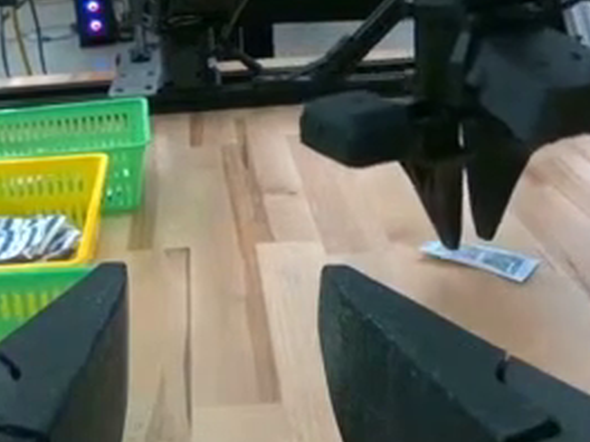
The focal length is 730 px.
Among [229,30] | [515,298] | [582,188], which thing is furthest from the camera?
[229,30]

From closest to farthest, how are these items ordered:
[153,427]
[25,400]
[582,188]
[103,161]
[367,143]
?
[25,400] < [153,427] < [367,143] < [103,161] < [582,188]

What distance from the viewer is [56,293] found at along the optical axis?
382mm

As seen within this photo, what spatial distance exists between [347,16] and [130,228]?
0.673m

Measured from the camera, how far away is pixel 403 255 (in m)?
0.527

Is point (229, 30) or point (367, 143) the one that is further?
point (229, 30)

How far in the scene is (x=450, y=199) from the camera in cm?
46.0

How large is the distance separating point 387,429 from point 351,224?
47.9cm

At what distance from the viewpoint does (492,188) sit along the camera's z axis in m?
0.443

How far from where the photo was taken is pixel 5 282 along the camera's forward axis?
0.371 metres

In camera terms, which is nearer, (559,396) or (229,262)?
(559,396)

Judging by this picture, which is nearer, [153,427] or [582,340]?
[153,427]

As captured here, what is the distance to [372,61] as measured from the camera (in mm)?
858

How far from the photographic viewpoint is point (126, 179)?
0.573m

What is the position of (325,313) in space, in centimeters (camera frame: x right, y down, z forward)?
(0.4, 1.3, 10.4)

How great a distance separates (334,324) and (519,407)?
0.109ft

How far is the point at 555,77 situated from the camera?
352 mm

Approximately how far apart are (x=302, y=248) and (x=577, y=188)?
23.9 centimetres

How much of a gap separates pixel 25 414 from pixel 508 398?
0.043 m

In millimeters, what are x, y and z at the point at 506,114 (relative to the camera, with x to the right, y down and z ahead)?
(98, -51, 365)

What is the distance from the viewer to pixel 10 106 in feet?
2.569

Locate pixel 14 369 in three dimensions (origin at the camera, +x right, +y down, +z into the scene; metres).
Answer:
(-0.027, 0.015, 0.068)

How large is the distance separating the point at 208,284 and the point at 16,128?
26.4 cm
